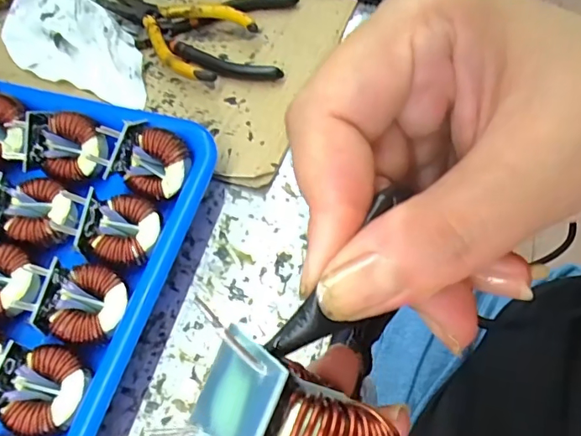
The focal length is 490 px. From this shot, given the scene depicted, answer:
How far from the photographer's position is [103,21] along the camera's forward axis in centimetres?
34.0

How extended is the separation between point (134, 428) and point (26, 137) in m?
0.17

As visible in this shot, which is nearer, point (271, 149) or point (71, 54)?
point (271, 149)

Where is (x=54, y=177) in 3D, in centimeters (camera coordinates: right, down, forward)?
(-14.1, -2.4, 29.1)

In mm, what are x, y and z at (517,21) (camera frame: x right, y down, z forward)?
(53, -46, 115)

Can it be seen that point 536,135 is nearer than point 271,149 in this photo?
Yes

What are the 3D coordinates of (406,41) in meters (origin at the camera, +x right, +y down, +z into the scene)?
(0.026, -0.040, 0.110)

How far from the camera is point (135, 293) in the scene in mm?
273

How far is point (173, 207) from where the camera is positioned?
11.19 inches

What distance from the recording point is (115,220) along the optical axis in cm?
27.0

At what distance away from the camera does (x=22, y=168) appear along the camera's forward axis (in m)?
0.29

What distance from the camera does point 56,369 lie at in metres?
0.23

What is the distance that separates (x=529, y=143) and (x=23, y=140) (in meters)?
0.28

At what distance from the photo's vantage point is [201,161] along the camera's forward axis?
11.19 inches

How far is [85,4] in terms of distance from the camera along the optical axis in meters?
0.34

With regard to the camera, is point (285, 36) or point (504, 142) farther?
point (285, 36)

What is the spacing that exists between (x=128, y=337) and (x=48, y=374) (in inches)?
1.64

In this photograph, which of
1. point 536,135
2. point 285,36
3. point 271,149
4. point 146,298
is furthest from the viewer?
point 285,36

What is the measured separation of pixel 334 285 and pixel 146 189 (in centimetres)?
20.4

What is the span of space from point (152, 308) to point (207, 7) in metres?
0.22

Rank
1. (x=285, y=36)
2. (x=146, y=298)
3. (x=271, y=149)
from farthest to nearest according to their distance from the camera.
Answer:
1. (x=285, y=36)
2. (x=271, y=149)
3. (x=146, y=298)

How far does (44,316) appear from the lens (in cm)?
24.1

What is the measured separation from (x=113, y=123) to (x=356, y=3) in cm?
20.5
